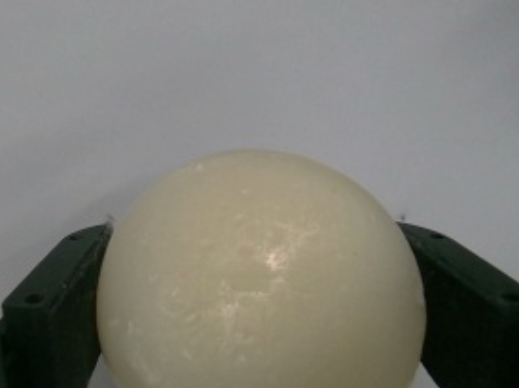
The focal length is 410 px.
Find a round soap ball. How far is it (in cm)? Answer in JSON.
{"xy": [262, 307], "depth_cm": 6.9}
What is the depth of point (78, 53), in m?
0.163
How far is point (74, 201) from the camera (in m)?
0.134
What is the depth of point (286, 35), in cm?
17.3
